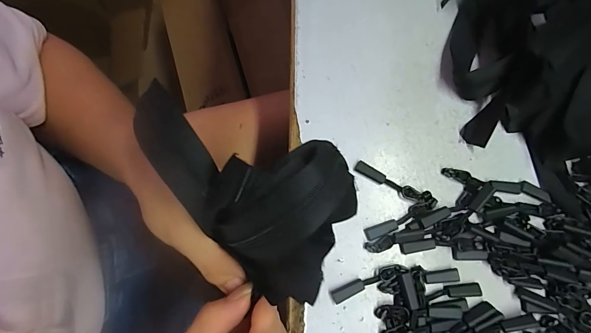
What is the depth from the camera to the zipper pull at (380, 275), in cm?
23.3
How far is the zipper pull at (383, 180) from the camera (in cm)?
25.1
